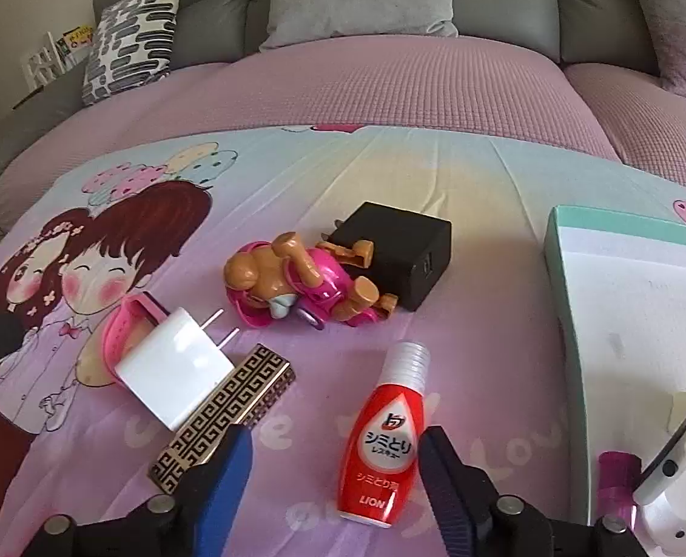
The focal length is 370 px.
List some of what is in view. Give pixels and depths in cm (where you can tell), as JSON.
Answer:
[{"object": "white charger", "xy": [170, 368], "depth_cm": 14.3}, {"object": "red LION bottle", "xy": [381, 440], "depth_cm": 12.1}, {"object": "black adapter", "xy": [398, 253], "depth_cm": 16.7}, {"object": "teal-rimmed white tray", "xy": [561, 295], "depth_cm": 14.4}, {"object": "pink watch band", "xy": [124, 330]}, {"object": "pink dog toy", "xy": [301, 283], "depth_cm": 16.3}]

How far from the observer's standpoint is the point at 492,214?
214 mm

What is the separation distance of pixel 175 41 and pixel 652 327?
1.20 meters

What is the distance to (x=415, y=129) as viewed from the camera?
320 millimetres

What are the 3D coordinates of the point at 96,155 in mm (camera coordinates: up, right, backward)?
(249, -451, -561)

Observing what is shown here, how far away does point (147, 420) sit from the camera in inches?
6.22

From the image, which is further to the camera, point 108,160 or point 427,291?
point 108,160

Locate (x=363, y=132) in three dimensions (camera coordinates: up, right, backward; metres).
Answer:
(0.131, 0.019, -0.316)

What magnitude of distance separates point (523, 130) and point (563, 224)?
8.13 inches

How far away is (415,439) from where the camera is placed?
4.88 inches

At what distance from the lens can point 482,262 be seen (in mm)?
191

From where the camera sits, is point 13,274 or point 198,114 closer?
point 13,274

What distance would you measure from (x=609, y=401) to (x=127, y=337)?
25.7 centimetres

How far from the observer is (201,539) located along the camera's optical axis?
59 mm

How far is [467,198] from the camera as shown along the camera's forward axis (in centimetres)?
22.7

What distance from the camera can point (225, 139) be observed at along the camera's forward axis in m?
0.36

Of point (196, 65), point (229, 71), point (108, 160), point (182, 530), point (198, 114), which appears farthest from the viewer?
point (196, 65)

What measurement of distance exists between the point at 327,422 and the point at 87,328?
0.18 meters
